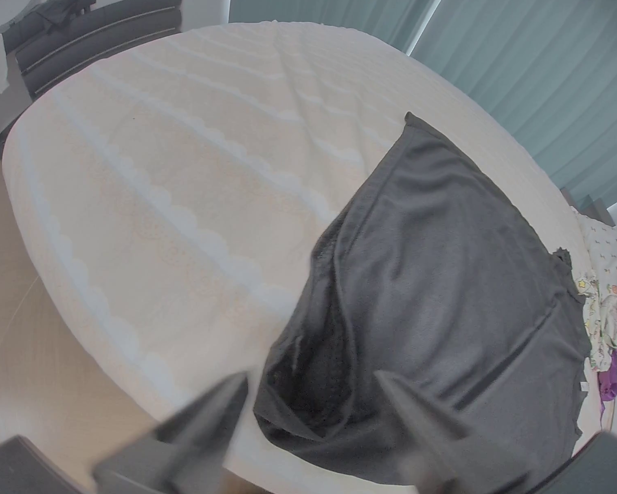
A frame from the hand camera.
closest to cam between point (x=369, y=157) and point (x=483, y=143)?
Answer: Point (x=369, y=157).
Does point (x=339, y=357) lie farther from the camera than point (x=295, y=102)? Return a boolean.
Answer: False
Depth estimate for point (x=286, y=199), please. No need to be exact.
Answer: Approx. 159 mm.
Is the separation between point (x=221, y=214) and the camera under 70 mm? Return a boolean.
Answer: False
